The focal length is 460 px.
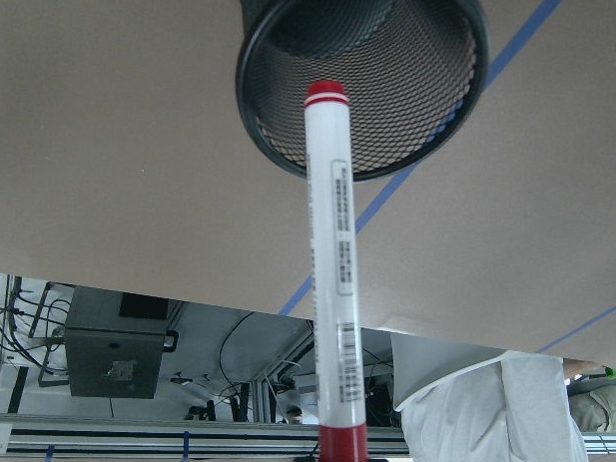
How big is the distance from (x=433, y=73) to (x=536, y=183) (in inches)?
8.77

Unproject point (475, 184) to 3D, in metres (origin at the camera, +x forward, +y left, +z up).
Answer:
(0.365, -0.132, 0.037)

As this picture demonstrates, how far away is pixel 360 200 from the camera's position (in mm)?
367

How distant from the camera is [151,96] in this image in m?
0.270

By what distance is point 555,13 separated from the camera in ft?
0.851

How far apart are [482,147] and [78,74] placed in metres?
0.265

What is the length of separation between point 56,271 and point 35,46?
210 mm

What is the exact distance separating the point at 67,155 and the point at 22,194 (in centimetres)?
5.3

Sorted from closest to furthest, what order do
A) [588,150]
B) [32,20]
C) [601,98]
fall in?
[32,20], [601,98], [588,150]

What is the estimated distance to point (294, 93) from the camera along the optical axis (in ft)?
0.691

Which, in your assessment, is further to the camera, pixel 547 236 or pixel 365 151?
pixel 547 236

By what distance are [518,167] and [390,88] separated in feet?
0.640

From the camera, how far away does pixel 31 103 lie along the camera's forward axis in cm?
26.4

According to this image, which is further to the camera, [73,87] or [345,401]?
[73,87]

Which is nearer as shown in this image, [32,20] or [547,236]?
[32,20]

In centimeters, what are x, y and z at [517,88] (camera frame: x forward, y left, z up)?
(29.7, -13.4, 9.1)

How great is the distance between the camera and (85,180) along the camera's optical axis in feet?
1.032

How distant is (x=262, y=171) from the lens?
328mm

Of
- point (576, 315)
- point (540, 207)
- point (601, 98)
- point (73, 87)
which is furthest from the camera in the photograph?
point (576, 315)

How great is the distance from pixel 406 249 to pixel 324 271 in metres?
0.304

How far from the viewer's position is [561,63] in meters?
0.286

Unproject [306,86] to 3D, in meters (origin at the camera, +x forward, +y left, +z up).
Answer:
(0.217, 0.001, 0.067)

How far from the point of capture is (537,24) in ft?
0.865
